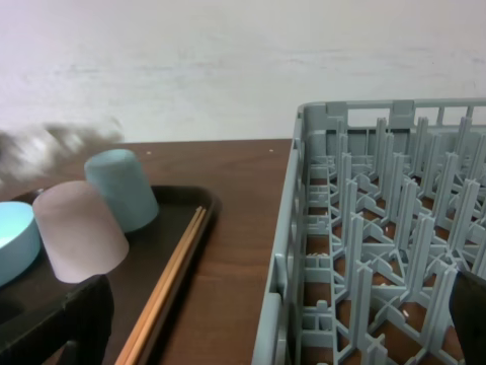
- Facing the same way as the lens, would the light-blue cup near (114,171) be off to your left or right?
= left
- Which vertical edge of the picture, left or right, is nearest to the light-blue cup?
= left
